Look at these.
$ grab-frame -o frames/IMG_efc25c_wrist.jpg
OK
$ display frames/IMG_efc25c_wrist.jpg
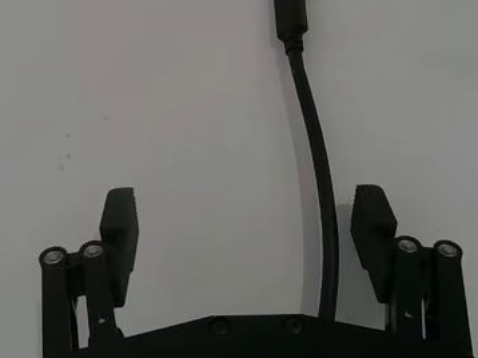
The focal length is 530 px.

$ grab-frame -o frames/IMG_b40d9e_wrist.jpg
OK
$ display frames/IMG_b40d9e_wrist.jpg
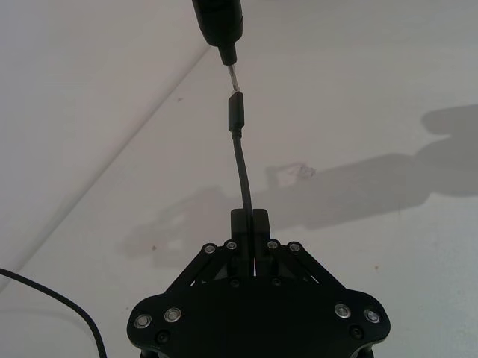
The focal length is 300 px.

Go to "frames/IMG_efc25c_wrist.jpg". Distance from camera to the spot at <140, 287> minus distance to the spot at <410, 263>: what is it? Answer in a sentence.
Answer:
The gap is 0.047 metres.
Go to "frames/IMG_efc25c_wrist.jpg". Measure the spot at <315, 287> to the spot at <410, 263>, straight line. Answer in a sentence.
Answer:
The distance is about 0.041 metres.
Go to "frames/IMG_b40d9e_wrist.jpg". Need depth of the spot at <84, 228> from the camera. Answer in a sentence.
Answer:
I'd estimate 0.389 metres.
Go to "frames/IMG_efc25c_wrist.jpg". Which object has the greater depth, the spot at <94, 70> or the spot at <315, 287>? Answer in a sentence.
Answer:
The spot at <94, 70> is farther.
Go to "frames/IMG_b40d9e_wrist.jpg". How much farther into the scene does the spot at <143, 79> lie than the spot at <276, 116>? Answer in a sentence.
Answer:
The spot at <143, 79> is 0.128 metres farther back.
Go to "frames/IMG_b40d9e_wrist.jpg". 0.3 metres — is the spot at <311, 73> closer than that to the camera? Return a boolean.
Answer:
False
